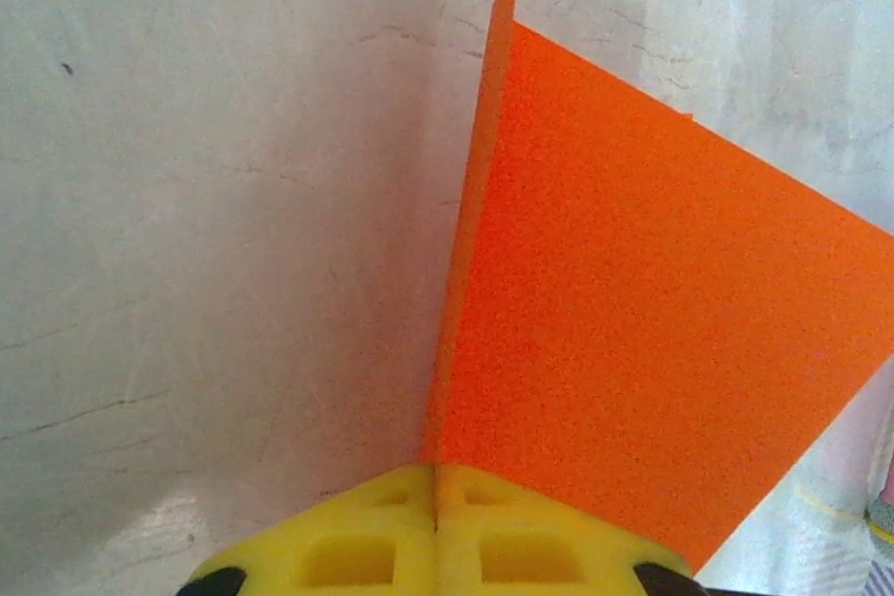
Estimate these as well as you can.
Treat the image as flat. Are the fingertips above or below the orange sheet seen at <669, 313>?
below
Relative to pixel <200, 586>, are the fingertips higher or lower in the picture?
higher
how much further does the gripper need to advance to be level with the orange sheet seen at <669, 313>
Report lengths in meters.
0.062 m
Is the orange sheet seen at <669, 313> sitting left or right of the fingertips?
right
